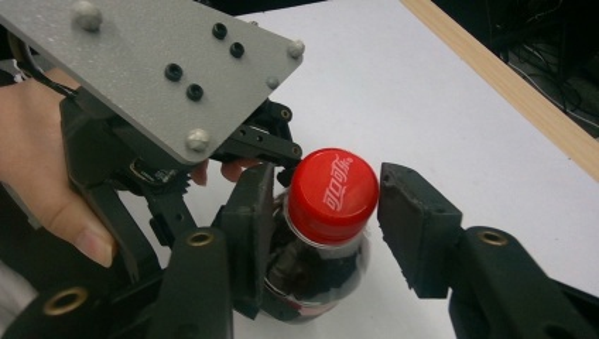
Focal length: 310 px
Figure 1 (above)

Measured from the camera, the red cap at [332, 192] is 111 millimeters away.
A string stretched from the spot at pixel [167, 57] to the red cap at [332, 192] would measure 68 millimeters.
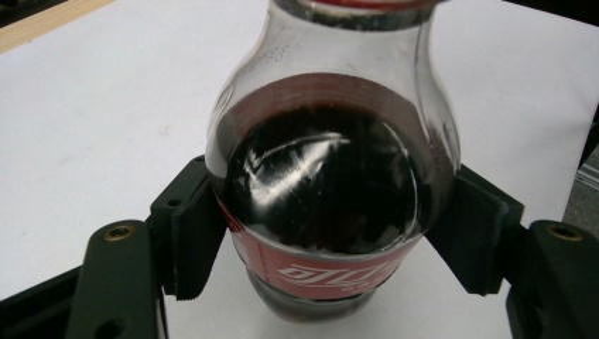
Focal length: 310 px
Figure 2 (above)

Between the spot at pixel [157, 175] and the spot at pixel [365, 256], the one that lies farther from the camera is the spot at pixel [157, 175].
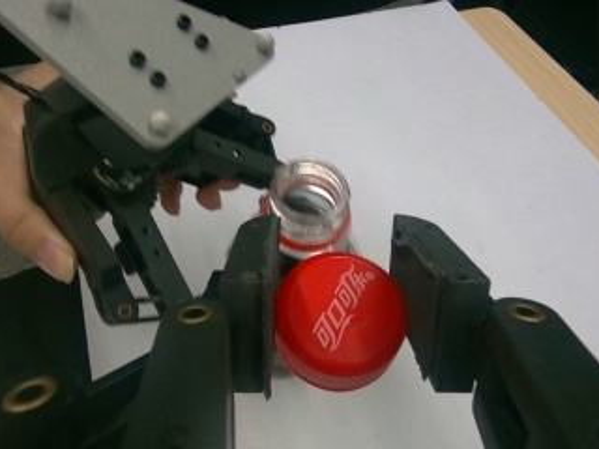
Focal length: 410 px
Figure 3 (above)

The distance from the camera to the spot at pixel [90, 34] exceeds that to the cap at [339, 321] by 22 millimeters.
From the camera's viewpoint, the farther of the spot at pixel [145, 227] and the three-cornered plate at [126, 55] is the spot at pixel [145, 227].
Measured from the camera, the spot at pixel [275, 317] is 86 millimeters away.
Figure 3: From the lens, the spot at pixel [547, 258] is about 344 millimeters away.
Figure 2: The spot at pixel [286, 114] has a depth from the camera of 71 millimeters.
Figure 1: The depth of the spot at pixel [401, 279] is 278 millimeters.
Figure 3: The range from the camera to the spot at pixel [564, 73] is 509 millimeters.
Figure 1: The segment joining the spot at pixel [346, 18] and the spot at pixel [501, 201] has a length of 350 millimeters.
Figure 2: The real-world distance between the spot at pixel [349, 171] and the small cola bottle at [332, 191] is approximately 6 millimeters.
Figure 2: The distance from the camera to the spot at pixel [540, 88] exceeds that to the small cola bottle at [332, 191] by 217 millimeters.
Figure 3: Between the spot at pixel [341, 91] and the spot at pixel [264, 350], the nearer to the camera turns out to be the spot at pixel [264, 350].
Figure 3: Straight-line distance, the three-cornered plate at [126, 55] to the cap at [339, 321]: 90 millimeters.
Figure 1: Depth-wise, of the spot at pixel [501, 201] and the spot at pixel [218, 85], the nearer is the spot at pixel [218, 85].
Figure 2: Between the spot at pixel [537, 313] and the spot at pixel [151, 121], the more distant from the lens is the spot at pixel [151, 121].
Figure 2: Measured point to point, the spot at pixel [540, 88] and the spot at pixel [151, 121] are 354 millimeters apart.
